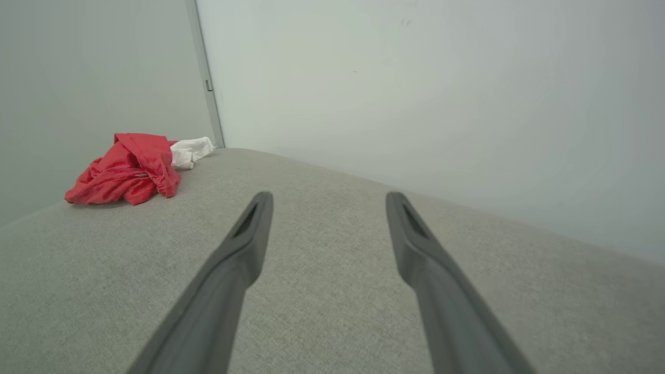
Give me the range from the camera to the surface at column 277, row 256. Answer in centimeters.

around 29.9cm

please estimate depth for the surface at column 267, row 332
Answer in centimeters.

around 22.4cm

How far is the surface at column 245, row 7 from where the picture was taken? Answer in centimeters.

around 72.8cm

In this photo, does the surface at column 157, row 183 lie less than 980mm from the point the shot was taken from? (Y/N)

Y

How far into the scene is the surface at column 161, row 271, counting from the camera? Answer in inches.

around 11.3in

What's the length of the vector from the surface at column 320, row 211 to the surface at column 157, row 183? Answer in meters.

around 0.254m

